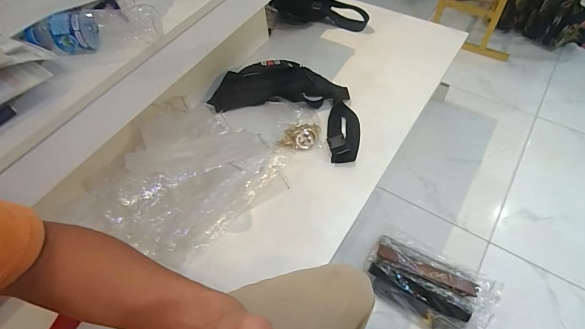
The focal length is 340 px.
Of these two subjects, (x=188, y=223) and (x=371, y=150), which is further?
(x=371, y=150)

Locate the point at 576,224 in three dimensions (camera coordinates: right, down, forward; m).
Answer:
(0.872, 0.186, 0.997)

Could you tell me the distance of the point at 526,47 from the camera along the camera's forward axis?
148.5cm

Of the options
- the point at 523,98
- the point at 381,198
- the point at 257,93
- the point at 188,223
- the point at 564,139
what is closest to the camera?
the point at 188,223

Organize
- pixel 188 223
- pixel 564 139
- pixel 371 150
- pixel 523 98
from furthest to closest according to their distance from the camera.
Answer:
1. pixel 523 98
2. pixel 564 139
3. pixel 371 150
4. pixel 188 223

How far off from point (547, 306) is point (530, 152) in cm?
53.6

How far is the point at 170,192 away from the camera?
0.75m

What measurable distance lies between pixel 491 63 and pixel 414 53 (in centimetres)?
63.3

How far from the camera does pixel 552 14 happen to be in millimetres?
1396

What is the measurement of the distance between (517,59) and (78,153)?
166.9 cm

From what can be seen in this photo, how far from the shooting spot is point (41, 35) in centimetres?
58.8

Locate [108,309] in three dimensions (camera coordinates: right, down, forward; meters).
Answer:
(-0.177, 0.140, 0.333)

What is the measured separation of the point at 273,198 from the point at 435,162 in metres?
0.67

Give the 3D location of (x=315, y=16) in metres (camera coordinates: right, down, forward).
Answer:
(0.078, -0.494, 1.136)

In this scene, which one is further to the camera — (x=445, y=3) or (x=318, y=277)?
(x=445, y=3)

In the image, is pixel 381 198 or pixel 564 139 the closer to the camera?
pixel 381 198

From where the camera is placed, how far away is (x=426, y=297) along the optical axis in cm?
85.8

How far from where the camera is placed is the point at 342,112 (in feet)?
2.92

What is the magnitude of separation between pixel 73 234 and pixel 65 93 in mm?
303

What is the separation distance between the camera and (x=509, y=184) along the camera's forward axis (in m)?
1.09

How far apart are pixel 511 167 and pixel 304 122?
30.24 inches

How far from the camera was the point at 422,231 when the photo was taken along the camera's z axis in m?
0.99

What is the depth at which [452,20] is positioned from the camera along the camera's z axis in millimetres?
1521
